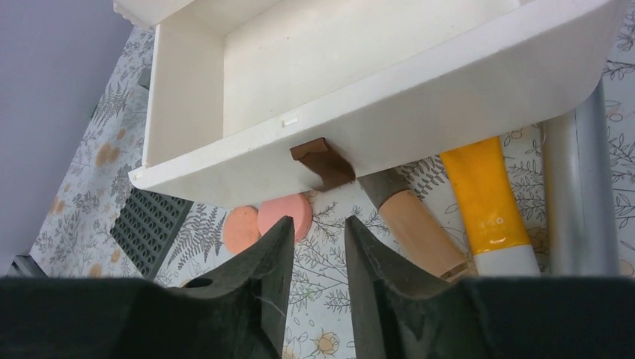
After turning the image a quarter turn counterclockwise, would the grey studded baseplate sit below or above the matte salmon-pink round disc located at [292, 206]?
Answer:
below
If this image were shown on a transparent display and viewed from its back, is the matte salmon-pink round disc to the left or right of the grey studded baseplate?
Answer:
left
